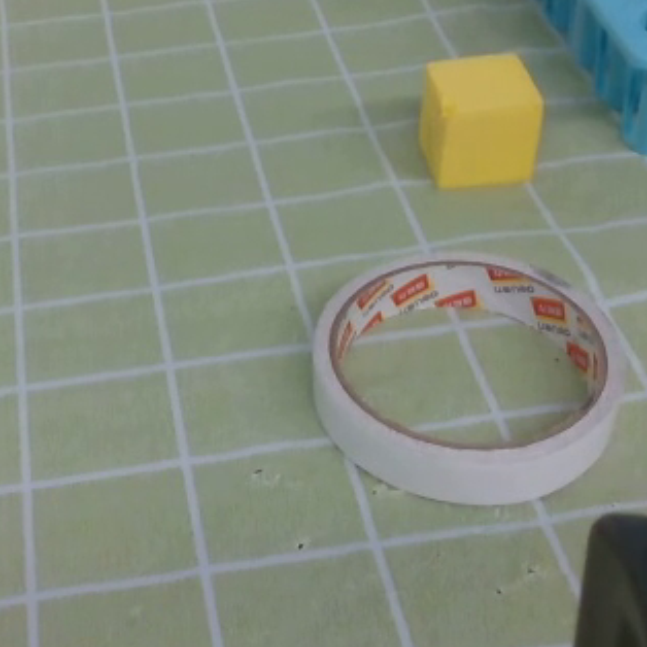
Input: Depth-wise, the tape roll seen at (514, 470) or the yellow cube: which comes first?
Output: The tape roll
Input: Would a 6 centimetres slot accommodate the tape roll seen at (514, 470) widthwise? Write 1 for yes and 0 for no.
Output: 0
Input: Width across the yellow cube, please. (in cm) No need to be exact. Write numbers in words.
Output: Five centimetres
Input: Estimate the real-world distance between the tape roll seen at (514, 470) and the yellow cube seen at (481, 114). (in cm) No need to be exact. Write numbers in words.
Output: Sixteen centimetres
